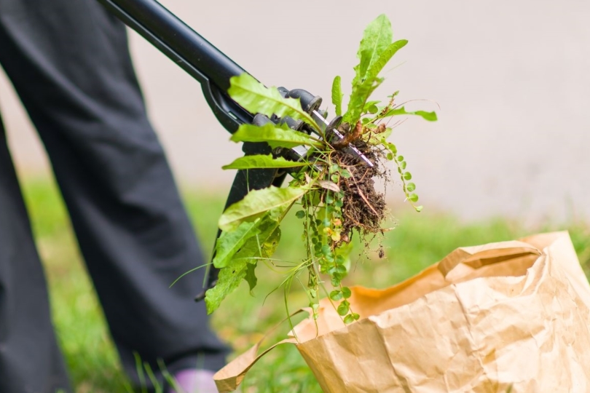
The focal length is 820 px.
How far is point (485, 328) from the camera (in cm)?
73.1
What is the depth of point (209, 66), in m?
0.83
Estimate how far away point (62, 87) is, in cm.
102.9
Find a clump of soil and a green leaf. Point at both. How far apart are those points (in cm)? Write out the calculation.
Clump of soil: at (360, 191), depth ≈ 76.6 cm
Green leaf: at (371, 64), depth ≈ 77.4 cm
Offset in the image plane ≈ 12.1 cm
Depth offset = 77.4 - 76.6 = 0.8 cm
Total distance = √(offset in the image plane² + depth offset²) = √(12.1² + 0.8²) = 12.1 cm
